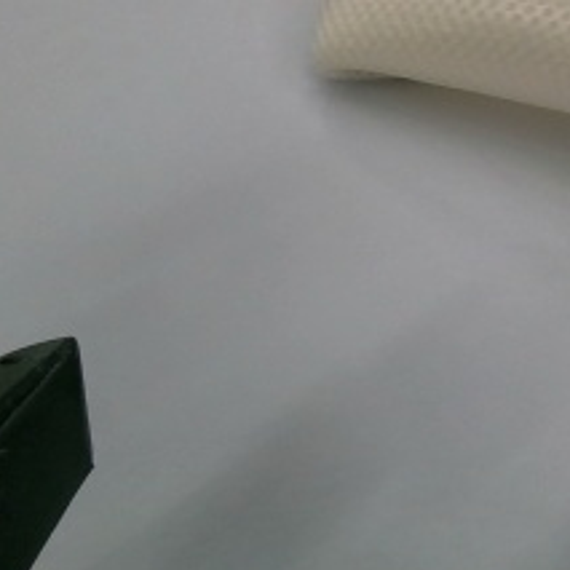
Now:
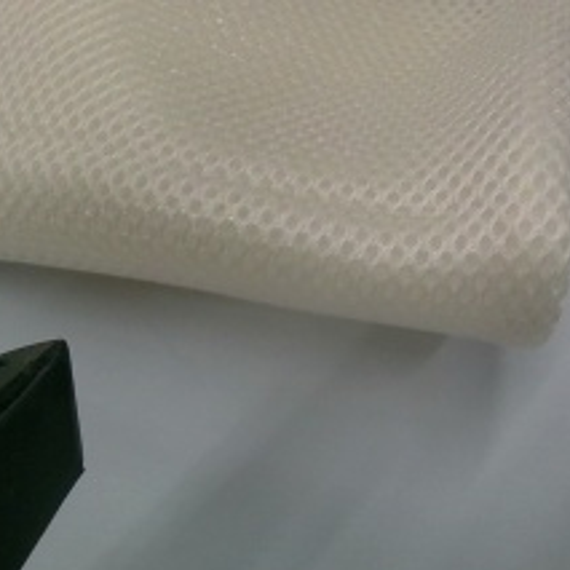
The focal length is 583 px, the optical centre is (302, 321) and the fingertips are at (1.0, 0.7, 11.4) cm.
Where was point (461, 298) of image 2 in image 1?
out of view
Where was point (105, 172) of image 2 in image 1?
out of view
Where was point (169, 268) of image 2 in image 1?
[519, 85]
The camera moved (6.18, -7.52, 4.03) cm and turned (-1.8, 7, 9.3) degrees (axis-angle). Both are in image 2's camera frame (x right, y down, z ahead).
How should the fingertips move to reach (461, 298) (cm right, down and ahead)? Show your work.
In image 1: out of view, so can't triangulate
Depth ≈ 12.8 cm
Right of the camera = (x - centre x) × depth / focal length = (461 - 302) × 12.8 / 583 = 3.5 cm
Down from the camera = (y - centre y) × depth / focal length = (298 - 321) × 12.8 / 583 = -0.5 cm
Offset = (right, down, depth) - fingertips = (3.5, -0.5, 12.8) - (1.0, 0.7, 11.4) = (2.5, -1.2, 1.4) cm
Between the fingers? no
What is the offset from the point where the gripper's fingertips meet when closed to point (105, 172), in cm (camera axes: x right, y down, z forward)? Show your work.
In image 1: out of view, so can't triangulate
Depth ≈ 13.6 cm
Right of the camera = (x - centre x) × depth / focal length = (105 - 302) × 13.6 / 583 = -4.6 cm
Down from the camera = (y - centre y) × depth / focal length = (172 - 321) × 13.6 / 583 = -3.5 cm
Offset = (right, down, depth) - fingertips = (-4.6, -3.5, 13.6) - (1.0, 0.7, 11.4) = (-5.6, -4.2, 2.2) cm
Between the fingers? no
